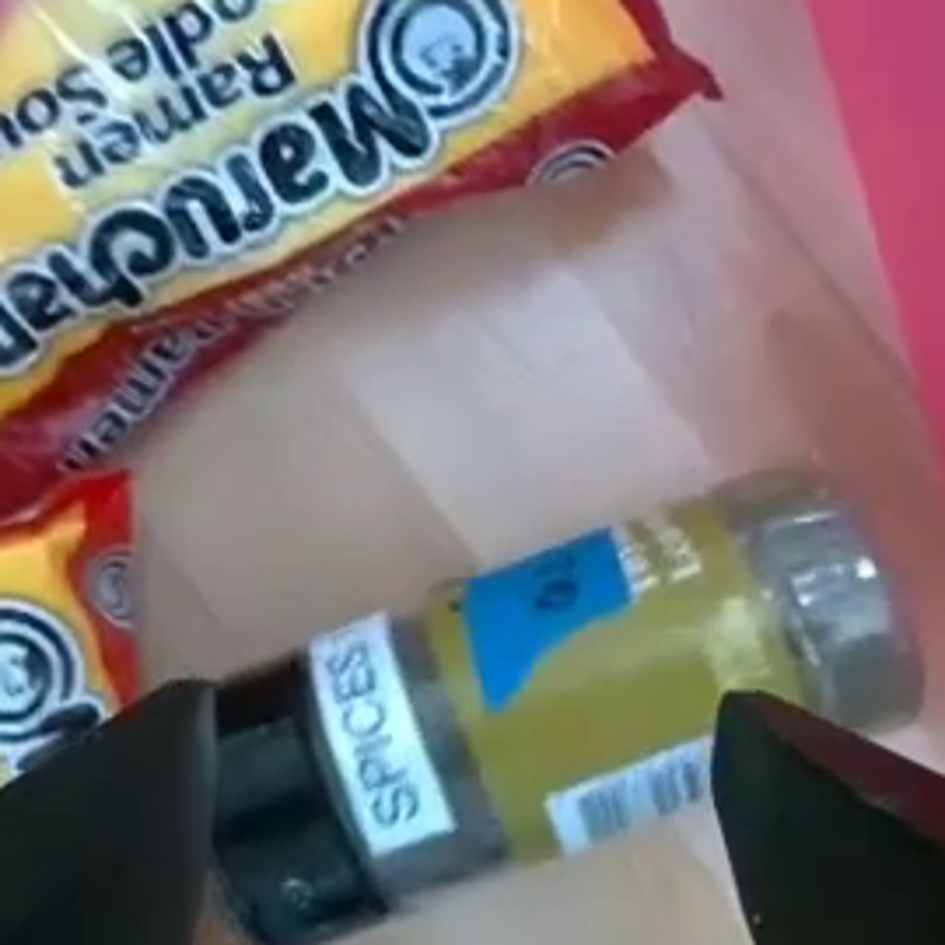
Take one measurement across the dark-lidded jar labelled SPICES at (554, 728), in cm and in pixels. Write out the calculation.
Real size ≈ 4.2 cm
Edges: (497, 572), (596, 841)
Apparent size = √((596 − 497)² + (841 − 572)²) = 287 px
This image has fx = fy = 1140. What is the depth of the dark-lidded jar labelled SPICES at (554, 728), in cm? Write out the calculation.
Distance = focal length × real size / apparent size = 1140 × 4.2 / 287 = 16.7 cm
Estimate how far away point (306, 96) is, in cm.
16.6
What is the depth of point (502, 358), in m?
0.204
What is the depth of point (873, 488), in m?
0.198
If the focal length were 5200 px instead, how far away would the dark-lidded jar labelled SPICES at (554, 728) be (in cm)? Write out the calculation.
Distance = focal length × real size / apparent size = 5200 × 4.2 / 287 = 76.1 cm
